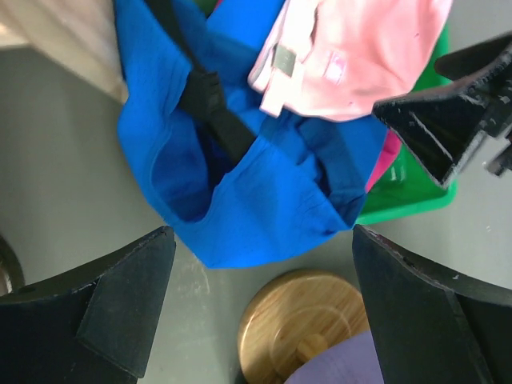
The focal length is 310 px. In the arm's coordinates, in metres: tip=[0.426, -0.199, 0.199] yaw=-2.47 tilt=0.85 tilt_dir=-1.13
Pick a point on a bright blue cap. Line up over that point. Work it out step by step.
Bright blue cap: pixel (256, 184)
Where the gripper would land: (244, 220)
Error right in the picture ≈ 0.007 m
Error up in the picture ≈ 0.023 m
Picture right, in the arm's axes = (cos(yaw), sin(yaw)) = (cos(-2.47), sin(-2.47)) = (-0.783, -0.622)
Picture up, in the arm's axes = (-sin(yaw), cos(yaw)) = (0.622, -0.783)
Move = error right × picture right + error up × picture up = 0.007 × (-0.783, -0.622) + 0.023 × (0.622, -0.783) = (0.009, -0.022) m
Target = tip + move = (0.426, -0.199) + (0.009, -0.022) = (0.435, -0.221) m
Distance to move = √(0.009² + (-0.022)²) = 0.024 m
Already lined up (within 0.02 m)? 0.024 ≥ 0.02, so no
